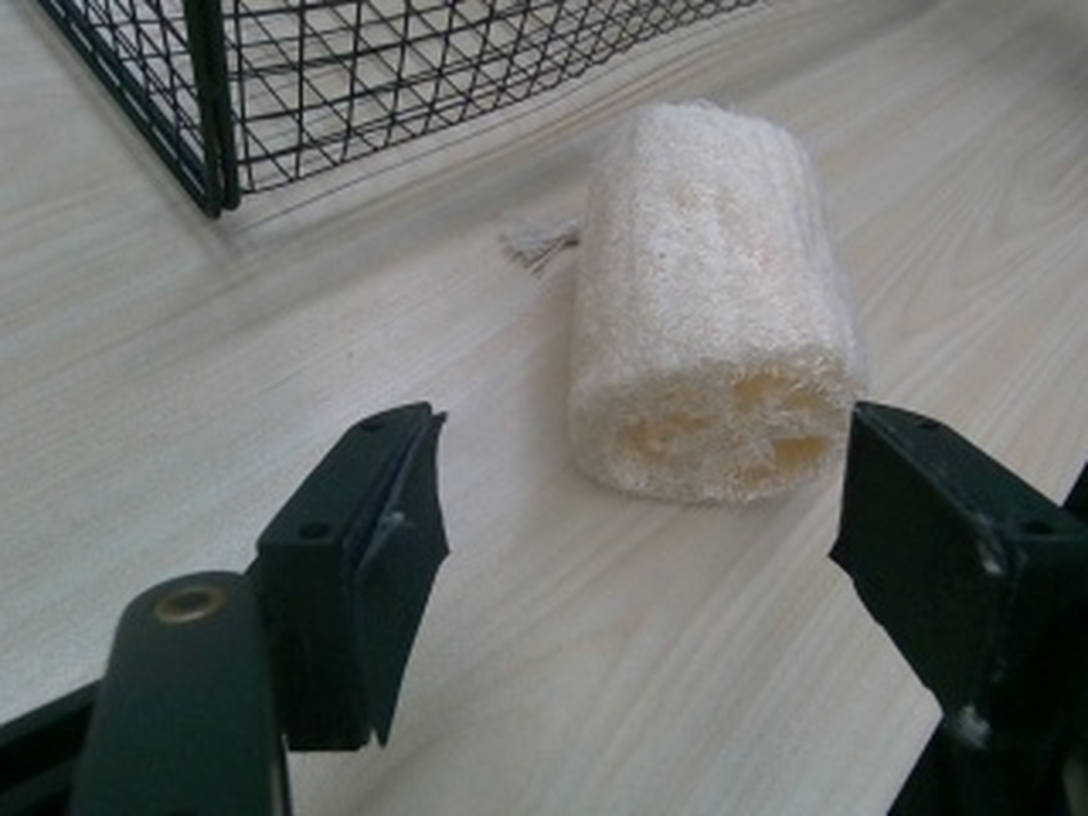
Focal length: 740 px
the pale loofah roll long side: 4 in
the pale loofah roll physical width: 2 in
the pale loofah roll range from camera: 6 in
